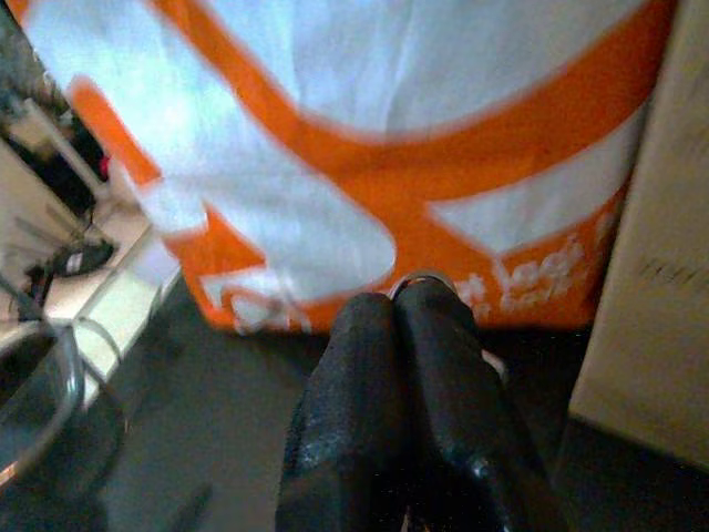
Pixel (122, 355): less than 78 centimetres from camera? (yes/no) Yes
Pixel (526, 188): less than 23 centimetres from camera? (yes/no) Yes
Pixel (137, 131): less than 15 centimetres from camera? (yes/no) No
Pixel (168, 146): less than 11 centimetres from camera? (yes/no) No
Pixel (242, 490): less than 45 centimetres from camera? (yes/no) Yes
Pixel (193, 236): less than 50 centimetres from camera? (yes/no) Yes
